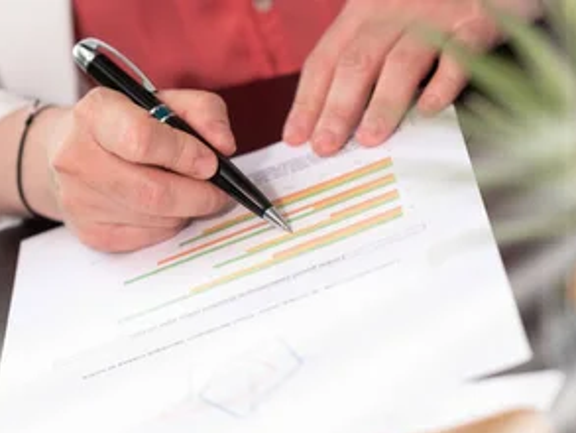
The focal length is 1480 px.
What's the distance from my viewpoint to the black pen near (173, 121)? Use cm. approx. 67.1 centimeters
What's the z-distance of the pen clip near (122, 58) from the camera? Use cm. approx. 70.6 centimeters
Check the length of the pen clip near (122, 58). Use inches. approx. 1.6 inches
